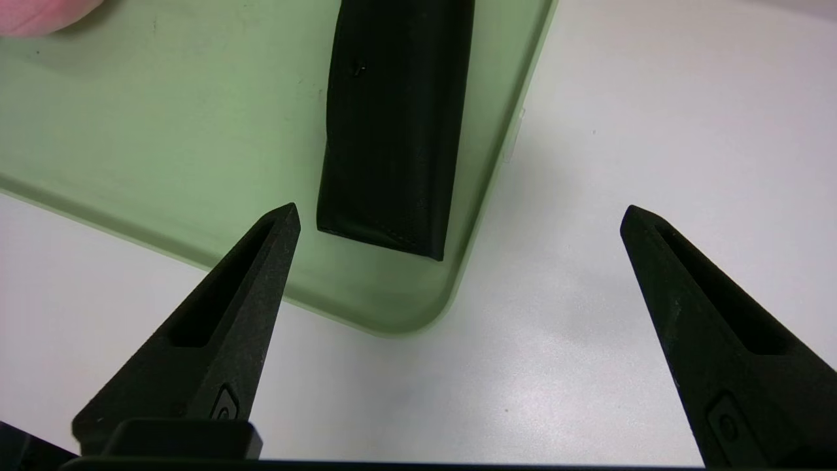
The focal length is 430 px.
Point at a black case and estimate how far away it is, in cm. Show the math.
Position in the image: (392, 124)
Endpoints: (325, 115), (460, 131)
Apparent span = sqrt((460 - 325)^2 + (131 - 115)^2) = 136 px
Physical span ≈ 6.7 cm
Depth = focal length * physical span / apparent span = 430 * 6.7 / 136 = 21.2 cm
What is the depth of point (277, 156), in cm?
24.3
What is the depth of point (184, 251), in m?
0.250
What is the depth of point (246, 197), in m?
0.245
